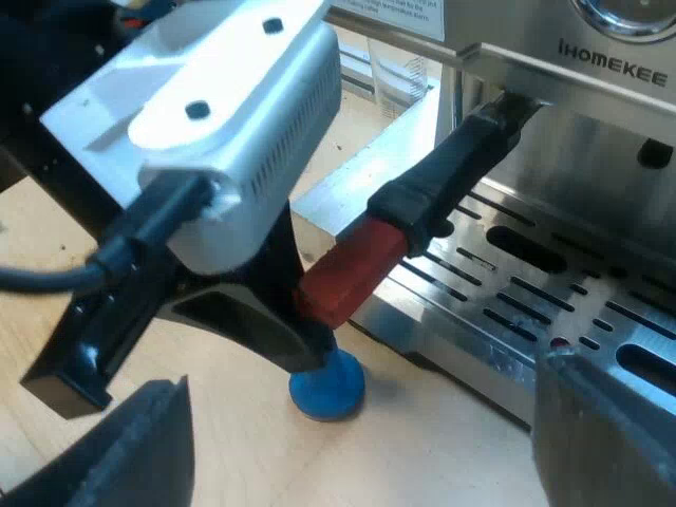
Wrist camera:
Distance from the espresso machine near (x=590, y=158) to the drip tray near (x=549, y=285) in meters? ~0.08 m
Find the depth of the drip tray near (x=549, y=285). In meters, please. ~0.40 m
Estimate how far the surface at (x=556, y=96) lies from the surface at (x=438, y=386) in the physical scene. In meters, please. ~0.23 m
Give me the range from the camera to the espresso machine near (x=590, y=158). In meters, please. ~0.40 m
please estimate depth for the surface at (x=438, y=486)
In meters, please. ~0.39 m
